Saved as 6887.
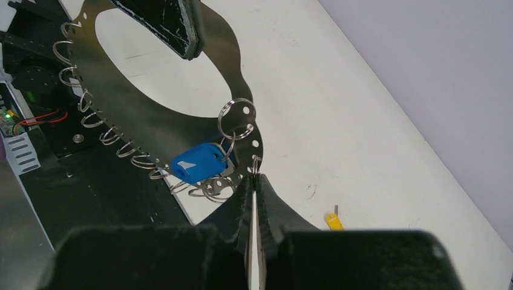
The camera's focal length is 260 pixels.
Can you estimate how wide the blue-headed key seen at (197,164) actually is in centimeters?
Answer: 2 centimeters
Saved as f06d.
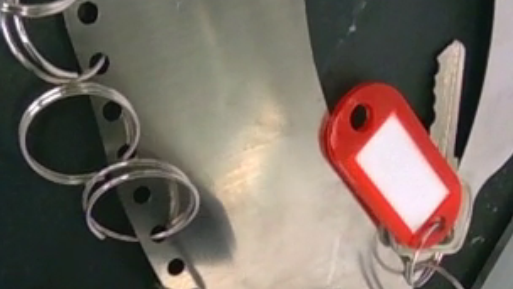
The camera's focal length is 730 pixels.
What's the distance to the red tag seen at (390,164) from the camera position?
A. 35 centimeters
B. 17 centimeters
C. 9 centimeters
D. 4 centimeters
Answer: B.
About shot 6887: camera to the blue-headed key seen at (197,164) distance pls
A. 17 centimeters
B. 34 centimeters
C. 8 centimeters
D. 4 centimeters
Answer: A.
